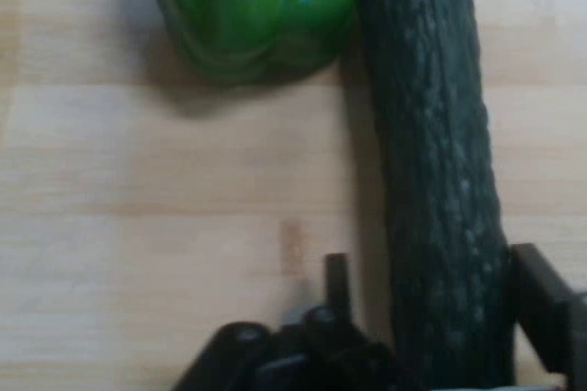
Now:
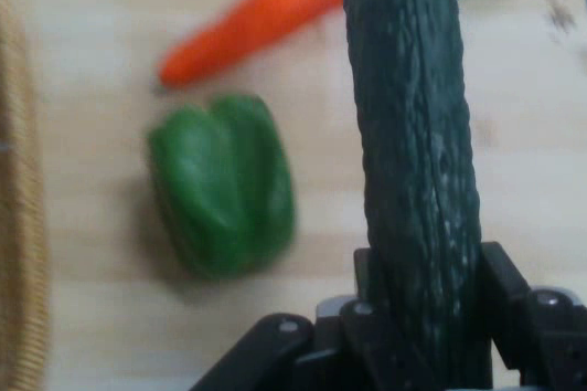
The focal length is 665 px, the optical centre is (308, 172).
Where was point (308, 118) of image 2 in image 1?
out of view
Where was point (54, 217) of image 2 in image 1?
out of view
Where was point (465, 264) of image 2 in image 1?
moved
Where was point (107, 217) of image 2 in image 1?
out of view
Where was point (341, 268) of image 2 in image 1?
hidden
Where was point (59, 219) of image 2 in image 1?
out of view
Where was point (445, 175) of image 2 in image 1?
moved
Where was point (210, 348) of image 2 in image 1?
[220, 180]
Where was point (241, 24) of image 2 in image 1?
out of view
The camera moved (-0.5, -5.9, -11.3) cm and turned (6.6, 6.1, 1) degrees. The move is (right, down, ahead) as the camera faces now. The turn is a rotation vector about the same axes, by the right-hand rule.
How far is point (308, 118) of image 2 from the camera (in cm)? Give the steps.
Match in image 1: out of view, so can't triangulate
Depth ≈ 40.1 cm
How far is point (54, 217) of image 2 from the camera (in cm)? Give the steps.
Match in image 1: out of view, so can't triangulate
Depth ≈ 36.0 cm
